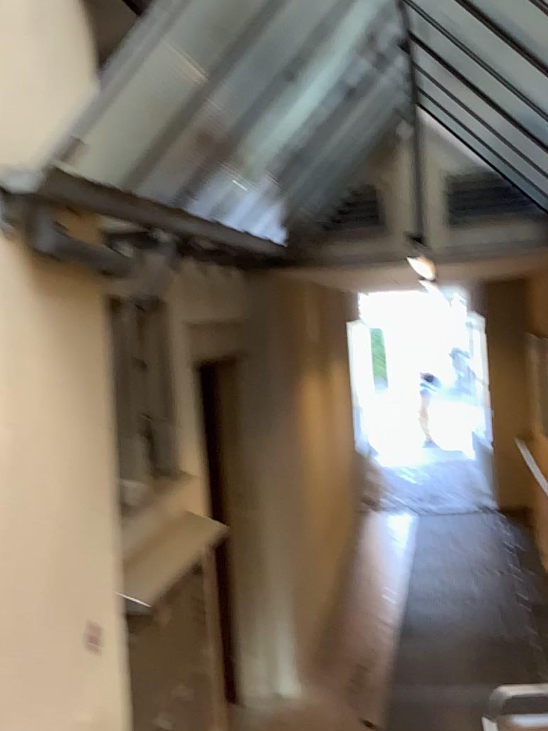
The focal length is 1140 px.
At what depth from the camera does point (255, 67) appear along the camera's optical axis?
11.1 ft

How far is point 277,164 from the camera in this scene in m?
4.21

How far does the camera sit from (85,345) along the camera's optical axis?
319cm

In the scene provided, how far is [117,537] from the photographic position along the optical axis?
11.2 ft

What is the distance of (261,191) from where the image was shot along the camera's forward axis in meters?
4.36

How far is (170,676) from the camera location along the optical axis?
423cm

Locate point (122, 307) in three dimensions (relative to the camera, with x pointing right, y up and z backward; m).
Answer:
(-0.61, 0.23, -4.57)

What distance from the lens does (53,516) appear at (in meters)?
2.88

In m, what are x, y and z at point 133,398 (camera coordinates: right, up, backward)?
(-0.57, -0.14, -4.60)

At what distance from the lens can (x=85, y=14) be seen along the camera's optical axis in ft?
10.6

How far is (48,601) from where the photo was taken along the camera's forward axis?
2807 mm
